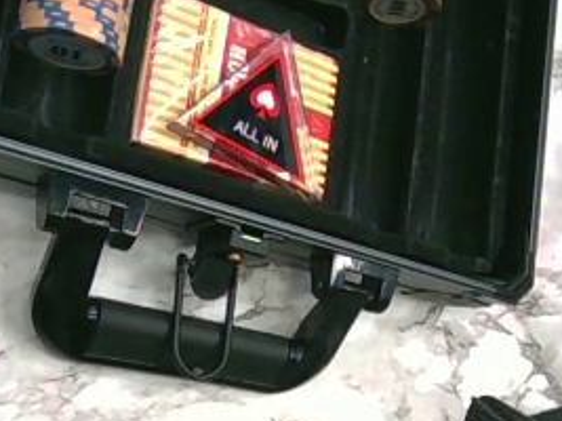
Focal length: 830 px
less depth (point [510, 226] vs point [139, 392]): point [139, 392]
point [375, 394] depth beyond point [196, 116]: 7 cm
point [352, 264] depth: 34 cm
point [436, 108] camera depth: 43 cm
